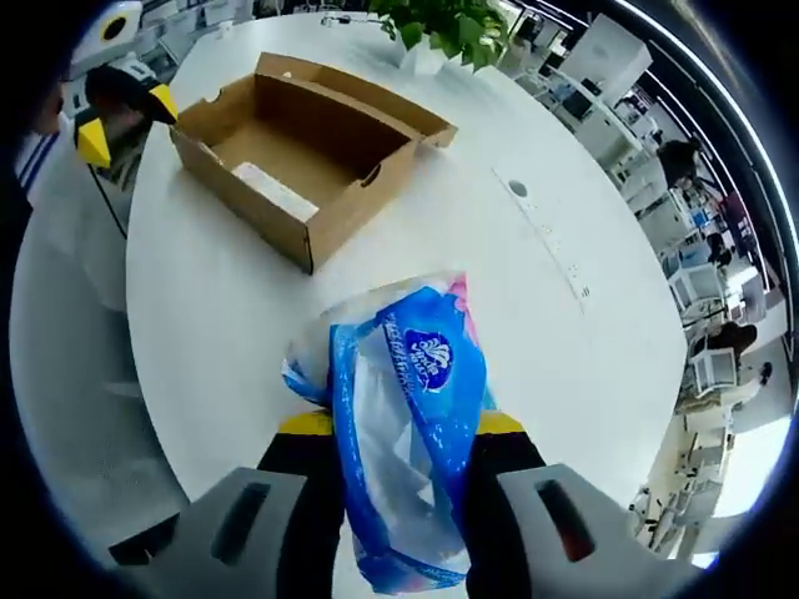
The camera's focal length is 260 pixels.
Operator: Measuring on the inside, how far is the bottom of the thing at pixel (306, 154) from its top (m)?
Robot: 0.084 m
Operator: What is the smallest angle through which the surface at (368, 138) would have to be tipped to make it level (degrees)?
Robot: 85°
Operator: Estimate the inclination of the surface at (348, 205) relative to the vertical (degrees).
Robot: 1°
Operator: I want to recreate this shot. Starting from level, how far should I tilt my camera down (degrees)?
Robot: 66°
